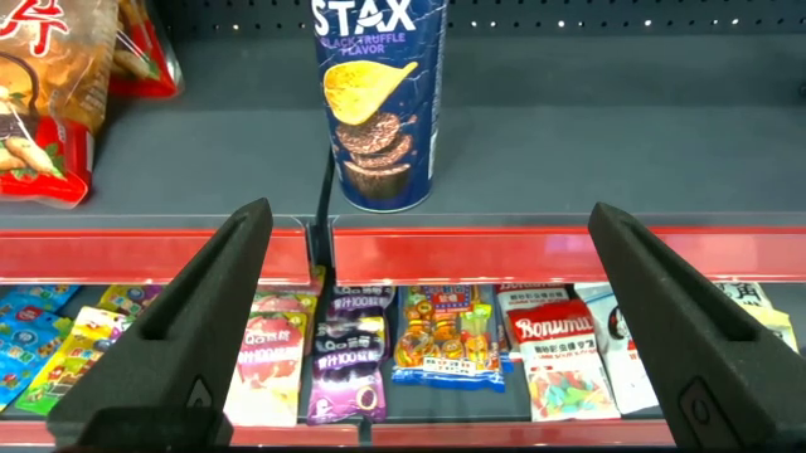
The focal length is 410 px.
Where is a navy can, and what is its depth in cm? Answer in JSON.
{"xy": [379, 35], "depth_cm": 20.0}
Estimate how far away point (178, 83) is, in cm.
39.4
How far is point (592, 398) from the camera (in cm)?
59.4
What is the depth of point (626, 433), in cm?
58.9
